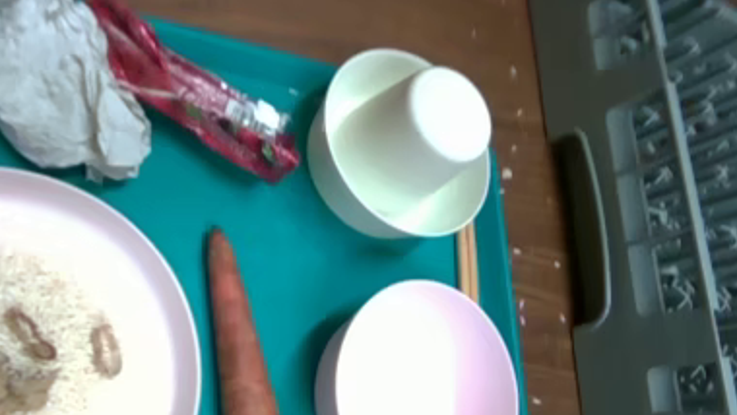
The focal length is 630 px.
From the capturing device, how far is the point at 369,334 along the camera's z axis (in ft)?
1.202

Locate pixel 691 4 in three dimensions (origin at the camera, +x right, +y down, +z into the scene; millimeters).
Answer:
(300, -189, 614)

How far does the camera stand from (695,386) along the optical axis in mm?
400

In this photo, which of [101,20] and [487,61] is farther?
[487,61]

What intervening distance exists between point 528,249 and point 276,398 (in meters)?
0.231

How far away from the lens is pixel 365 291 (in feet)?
1.255

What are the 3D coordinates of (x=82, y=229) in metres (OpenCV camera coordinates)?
(-0.141, 0.011, 0.300)

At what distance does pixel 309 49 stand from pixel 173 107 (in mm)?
128

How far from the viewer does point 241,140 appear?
33.5 centimetres

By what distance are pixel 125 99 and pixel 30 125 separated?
0.157 feet

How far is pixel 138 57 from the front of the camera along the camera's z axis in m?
0.323

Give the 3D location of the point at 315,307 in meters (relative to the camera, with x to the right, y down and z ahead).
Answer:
(-0.031, 0.058, 0.361)

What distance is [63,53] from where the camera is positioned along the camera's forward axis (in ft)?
0.970

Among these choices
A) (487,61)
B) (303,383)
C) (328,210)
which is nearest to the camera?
(303,383)

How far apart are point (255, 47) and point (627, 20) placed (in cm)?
29.6

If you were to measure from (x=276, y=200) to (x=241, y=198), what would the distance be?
0.87 inches

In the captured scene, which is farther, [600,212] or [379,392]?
[600,212]

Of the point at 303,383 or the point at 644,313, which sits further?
the point at 644,313

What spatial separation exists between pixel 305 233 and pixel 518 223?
0.592ft

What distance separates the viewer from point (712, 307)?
0.399 metres

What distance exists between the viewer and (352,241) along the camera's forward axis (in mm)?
390

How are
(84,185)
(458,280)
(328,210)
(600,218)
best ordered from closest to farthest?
1. (84,185)
2. (328,210)
3. (458,280)
4. (600,218)

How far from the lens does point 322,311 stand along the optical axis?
36.2 cm
